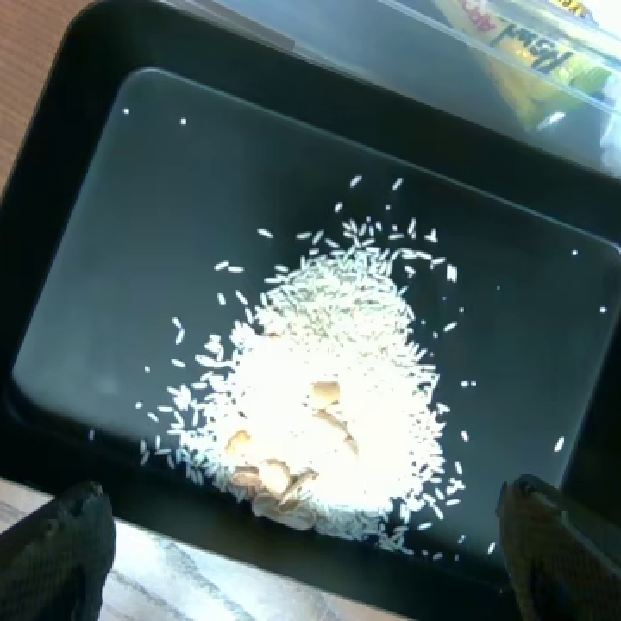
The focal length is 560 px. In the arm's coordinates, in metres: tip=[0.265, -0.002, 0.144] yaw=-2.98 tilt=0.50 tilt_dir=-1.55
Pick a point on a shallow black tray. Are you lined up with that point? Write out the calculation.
Shallow black tray: pixel (164, 188)
Where the gripper would land: (272, 403)
Offset right in the image ≈ -0.048 m
Offset up in the image ≈ 0.093 m
Image right, in the arm's axes = (cos(yaw), sin(yaw)) = (cos(-2.98), sin(-2.98)) = (-0.987, -0.161)
Image up, in the arm's axes = (-sin(yaw), cos(yaw)) = (0.161, -0.987)
Move = offset right × image right + offset up × image up = -0.048 × (-0.987, -0.161) + 0.093 × (0.161, -0.987) = (0.062, -0.084) m
Goal = tip + move = (0.265, -0.002) + (0.062, -0.084) = (0.327, -0.086) m
Length of the move = √(0.062² + (-0.084)²) = 0.104 m
Lined up (within 0.02 m)? 0.104 ≥ 0.02, so no
